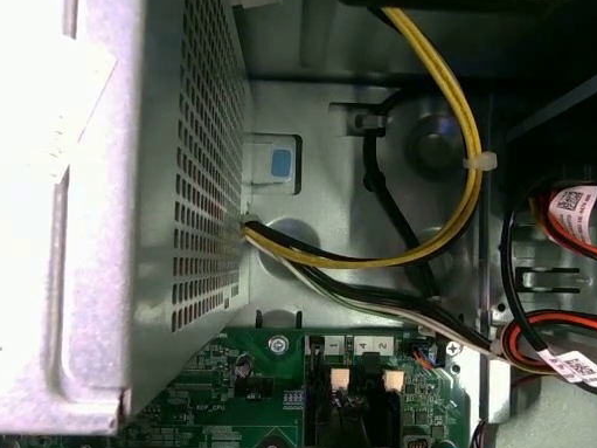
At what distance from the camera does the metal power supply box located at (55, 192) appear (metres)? Depth: 0.05 m.
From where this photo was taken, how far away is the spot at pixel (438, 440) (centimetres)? 18 cm or so.
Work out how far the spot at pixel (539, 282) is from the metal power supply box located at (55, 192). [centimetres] 20 cm
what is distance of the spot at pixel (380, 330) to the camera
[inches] Depth: 8 in.
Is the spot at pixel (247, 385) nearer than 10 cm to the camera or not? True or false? False
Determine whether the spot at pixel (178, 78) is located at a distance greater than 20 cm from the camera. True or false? False
